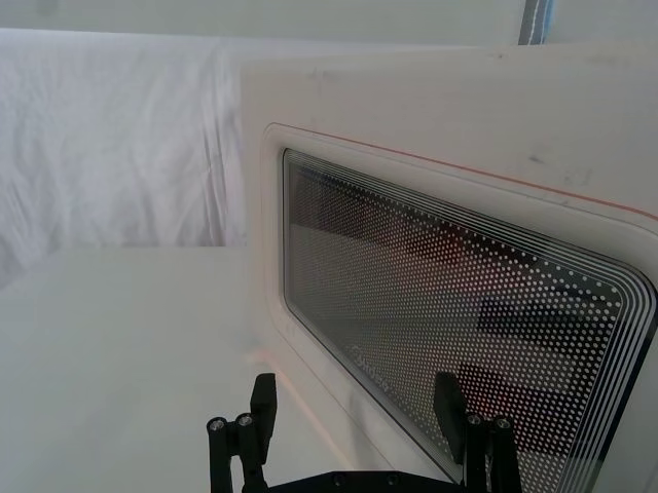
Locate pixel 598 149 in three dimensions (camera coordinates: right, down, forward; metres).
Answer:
(0.076, -0.028, 0.115)

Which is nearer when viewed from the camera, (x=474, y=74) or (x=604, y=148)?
(x=604, y=148)

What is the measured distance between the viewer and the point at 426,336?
0.197 m

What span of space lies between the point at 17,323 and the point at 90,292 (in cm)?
7.9

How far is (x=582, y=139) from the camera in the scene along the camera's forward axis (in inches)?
4.66

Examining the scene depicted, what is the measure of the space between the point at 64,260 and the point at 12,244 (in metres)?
0.186

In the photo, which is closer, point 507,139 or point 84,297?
point 507,139

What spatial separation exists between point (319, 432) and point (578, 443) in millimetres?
202

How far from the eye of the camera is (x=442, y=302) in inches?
7.31

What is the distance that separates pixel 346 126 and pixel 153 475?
259mm

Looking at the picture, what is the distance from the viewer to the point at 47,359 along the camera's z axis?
0.376 metres

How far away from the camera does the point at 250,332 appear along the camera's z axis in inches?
16.48

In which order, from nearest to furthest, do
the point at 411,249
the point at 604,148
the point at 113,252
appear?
the point at 604,148, the point at 411,249, the point at 113,252

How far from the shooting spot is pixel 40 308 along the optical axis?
456 mm

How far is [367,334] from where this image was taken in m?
0.239

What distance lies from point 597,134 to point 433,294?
0.096 m

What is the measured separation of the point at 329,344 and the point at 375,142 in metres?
0.145

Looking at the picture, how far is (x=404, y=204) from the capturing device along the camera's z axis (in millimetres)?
191

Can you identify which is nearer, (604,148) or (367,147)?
(604,148)

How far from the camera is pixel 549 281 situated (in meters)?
0.143

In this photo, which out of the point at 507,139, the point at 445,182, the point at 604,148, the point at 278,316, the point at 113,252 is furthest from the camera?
the point at 113,252

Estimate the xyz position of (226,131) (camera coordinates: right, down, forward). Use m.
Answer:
(-0.168, -0.184, 0.648)

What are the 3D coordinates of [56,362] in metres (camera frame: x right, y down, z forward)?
(-0.256, 0.106, 0.374)
